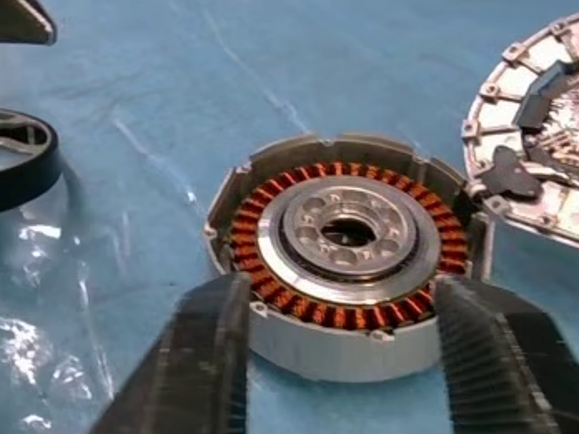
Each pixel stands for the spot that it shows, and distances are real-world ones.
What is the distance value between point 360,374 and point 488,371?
11.7 centimetres

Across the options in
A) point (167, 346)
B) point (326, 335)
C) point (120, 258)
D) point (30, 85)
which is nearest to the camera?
point (167, 346)

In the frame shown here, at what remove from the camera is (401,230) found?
215 millimetres

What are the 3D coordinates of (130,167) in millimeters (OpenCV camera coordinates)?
(-68, -21, 281)

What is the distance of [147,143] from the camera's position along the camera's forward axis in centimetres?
29.4

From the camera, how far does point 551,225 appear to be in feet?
0.671

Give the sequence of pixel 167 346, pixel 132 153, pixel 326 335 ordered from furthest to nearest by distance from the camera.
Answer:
pixel 132 153
pixel 326 335
pixel 167 346

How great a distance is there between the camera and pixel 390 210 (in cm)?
22.2

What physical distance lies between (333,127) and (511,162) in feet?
0.343

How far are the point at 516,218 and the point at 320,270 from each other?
0.066m

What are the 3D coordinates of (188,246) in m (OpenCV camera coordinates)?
(-0.038, 0.012, 0.248)

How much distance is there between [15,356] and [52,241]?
0.053 metres

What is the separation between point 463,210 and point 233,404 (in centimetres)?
17.0

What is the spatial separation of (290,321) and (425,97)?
185 mm

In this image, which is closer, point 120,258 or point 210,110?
point 120,258

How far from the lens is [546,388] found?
0.228ft

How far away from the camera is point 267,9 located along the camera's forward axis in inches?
15.67

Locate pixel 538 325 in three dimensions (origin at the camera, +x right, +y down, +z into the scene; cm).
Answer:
(3.0, 1.3, 7.9)

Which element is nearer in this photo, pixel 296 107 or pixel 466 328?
pixel 466 328

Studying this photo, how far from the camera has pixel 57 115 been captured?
309mm

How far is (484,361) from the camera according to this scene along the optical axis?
0.079 m

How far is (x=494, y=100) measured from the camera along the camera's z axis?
9.40 inches
